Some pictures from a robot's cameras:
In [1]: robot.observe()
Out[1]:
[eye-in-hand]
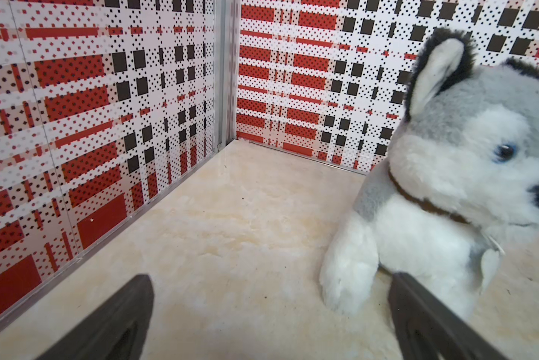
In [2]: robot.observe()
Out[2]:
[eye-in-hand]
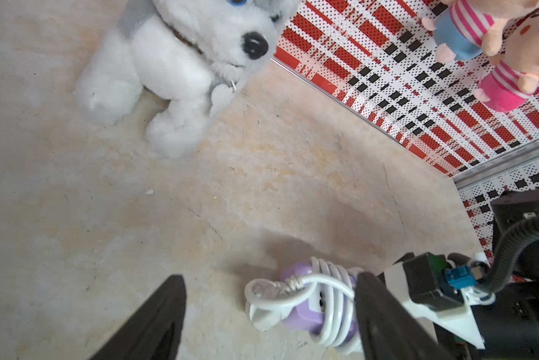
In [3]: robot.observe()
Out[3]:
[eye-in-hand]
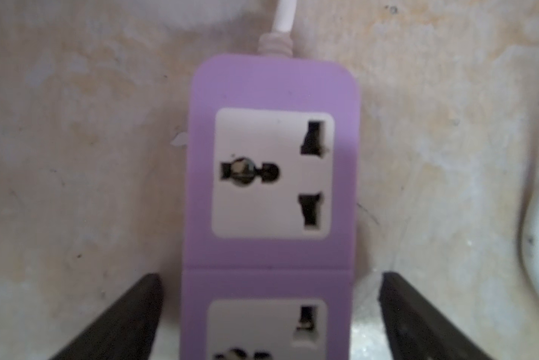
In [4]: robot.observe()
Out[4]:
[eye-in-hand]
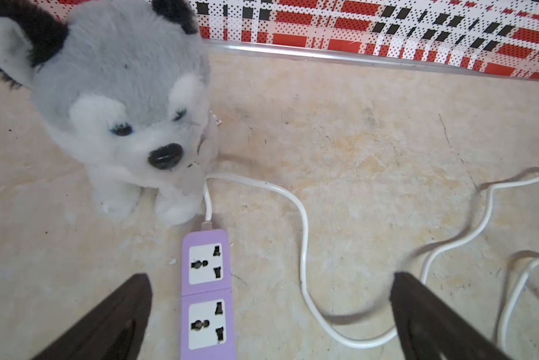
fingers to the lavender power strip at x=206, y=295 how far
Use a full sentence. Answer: The distance from the fingertips to the lavender power strip at x=206, y=295 is 193 mm.
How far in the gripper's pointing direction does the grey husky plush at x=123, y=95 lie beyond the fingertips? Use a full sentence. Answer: The remaining forward travel before the fingers are even with the grey husky plush at x=123, y=95 is 75 mm.
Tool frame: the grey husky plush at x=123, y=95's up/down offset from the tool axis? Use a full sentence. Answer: Measured in the wrist cam image, the grey husky plush at x=123, y=95's vertical distance from the end effector's aim line is 46 mm up.
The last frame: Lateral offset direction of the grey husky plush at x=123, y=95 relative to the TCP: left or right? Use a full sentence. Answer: Aligning the TCP with the grey husky plush at x=123, y=95 requires a shift to the left.
